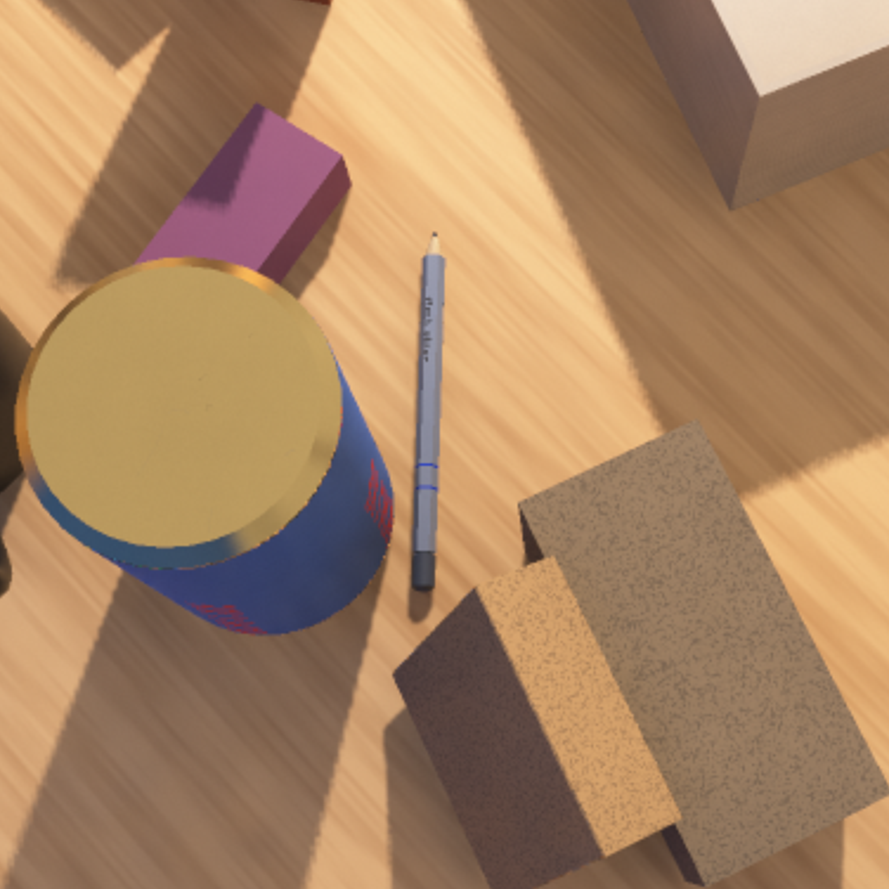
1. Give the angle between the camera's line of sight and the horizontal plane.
73°
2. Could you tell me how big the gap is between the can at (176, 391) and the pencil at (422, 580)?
0.2in
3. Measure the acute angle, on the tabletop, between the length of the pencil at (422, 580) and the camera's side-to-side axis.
88°
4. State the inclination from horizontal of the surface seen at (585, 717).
25°
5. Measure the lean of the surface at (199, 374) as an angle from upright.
90°
